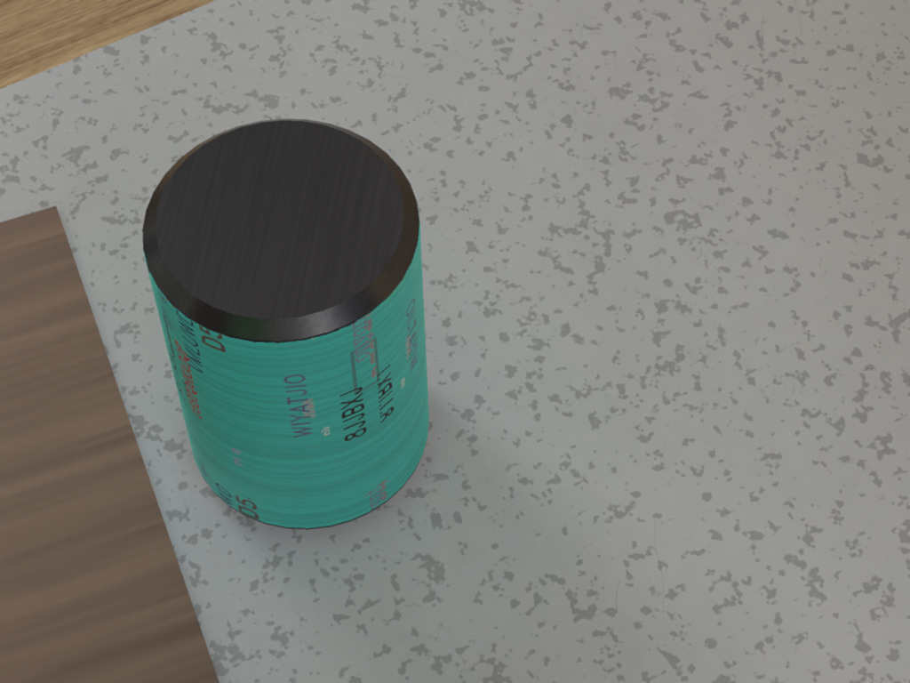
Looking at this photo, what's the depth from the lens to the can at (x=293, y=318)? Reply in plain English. Looks like 50.6 cm.
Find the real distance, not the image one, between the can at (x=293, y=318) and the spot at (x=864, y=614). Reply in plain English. That's roughly 19.6 cm.
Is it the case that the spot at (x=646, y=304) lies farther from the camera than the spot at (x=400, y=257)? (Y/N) Y
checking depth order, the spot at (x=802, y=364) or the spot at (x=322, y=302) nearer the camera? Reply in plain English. Going with the spot at (x=322, y=302).
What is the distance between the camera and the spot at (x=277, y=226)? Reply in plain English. About 52.2 cm from the camera.
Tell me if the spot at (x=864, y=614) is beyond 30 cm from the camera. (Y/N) Y
